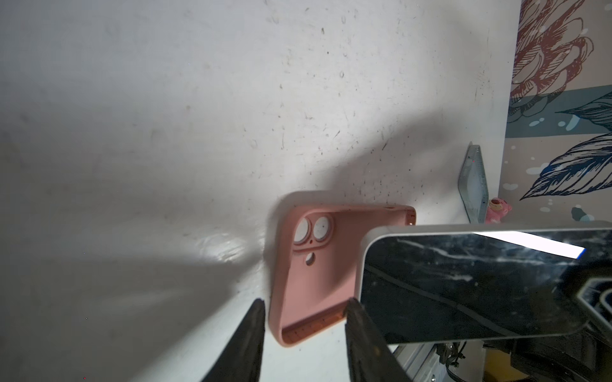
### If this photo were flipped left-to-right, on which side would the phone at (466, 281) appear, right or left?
left

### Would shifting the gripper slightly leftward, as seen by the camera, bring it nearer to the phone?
no

